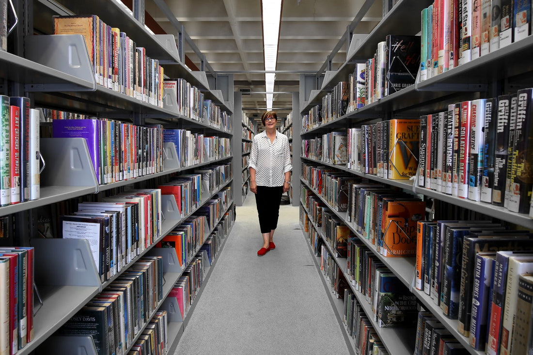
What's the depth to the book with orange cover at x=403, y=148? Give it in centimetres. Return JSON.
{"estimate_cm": 167.7}
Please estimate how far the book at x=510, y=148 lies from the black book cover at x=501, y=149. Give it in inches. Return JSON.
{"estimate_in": 1.2}
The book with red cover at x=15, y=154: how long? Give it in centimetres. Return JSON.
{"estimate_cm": 24.4}
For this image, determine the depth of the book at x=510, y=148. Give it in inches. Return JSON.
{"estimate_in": 39.0}
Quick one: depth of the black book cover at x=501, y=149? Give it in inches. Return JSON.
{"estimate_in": 40.2}
